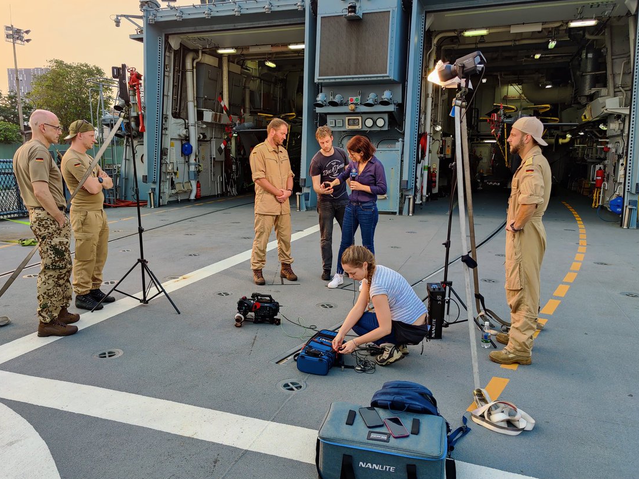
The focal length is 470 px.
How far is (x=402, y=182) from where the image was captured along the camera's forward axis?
12.8m

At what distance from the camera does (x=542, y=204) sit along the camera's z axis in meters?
3.89

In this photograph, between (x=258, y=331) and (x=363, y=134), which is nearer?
(x=258, y=331)

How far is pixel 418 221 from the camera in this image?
11.8m

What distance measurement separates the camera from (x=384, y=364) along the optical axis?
3.99 meters

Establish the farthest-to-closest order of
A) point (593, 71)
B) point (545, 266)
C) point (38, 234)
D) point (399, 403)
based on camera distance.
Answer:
point (593, 71), point (545, 266), point (38, 234), point (399, 403)

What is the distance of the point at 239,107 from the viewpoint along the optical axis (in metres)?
18.9

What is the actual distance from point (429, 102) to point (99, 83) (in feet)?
34.3

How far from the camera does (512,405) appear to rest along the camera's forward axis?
3133mm

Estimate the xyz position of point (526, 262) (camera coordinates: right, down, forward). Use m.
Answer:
(1.71, 0.19, 3.94)

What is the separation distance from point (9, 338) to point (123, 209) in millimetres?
10518

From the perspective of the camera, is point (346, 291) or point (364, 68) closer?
point (346, 291)

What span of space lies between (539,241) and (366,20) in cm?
1018

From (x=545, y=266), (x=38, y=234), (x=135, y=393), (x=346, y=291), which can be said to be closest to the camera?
(x=135, y=393)

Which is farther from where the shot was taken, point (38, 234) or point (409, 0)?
point (409, 0)

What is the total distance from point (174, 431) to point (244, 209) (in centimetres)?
1163

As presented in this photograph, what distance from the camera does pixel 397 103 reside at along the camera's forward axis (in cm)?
1281

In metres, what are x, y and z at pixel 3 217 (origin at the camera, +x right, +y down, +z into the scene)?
(-8.13, -0.56, 12.03)

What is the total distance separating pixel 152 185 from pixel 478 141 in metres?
16.9

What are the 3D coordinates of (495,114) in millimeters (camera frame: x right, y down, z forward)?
(6345, -4519, 17244)

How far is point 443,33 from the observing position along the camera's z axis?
14358mm

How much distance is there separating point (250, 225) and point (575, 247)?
22.3 feet

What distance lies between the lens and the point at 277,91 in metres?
22.1
